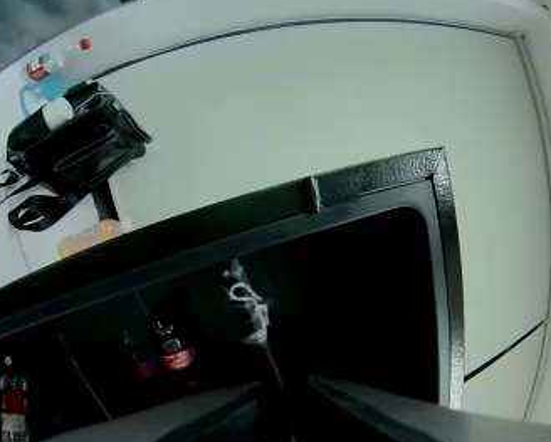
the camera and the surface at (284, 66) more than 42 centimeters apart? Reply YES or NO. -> YES.
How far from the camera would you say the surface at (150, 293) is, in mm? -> Approx. 430 millimeters.
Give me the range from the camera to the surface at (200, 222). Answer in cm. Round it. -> Approx. 15 centimeters.
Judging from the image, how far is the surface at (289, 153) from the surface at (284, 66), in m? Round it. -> Approx. 0.31 meters.
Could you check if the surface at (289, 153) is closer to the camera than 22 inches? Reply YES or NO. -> NO.
